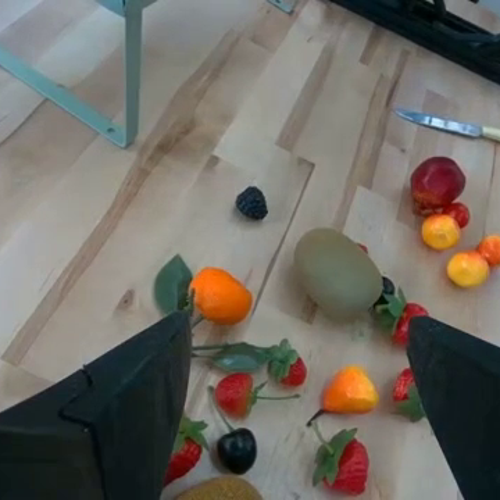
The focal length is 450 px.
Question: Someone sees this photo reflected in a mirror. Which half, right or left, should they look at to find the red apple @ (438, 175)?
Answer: left

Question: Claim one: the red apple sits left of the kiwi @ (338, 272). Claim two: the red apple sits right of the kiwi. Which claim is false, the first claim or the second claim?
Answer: the first claim

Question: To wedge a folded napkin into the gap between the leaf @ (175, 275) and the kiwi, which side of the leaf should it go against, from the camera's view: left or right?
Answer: right

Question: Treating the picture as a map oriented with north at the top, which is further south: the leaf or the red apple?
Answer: the leaf

